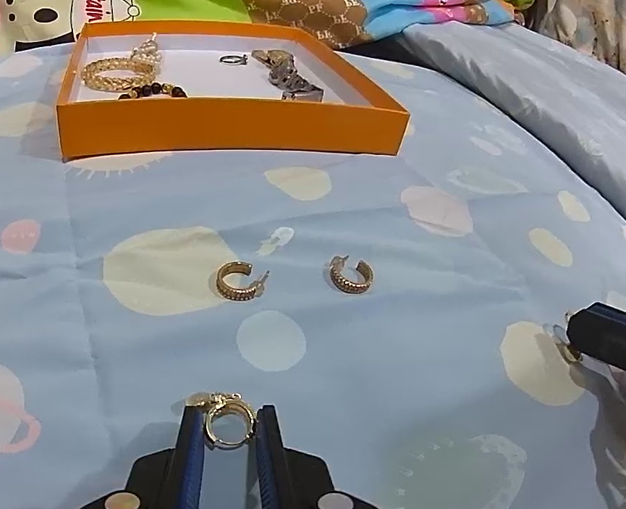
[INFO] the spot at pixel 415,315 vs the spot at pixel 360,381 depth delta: 30 millimetres
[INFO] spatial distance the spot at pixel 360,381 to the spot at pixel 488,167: 232 millimetres
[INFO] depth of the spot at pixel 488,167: 317 millimetres
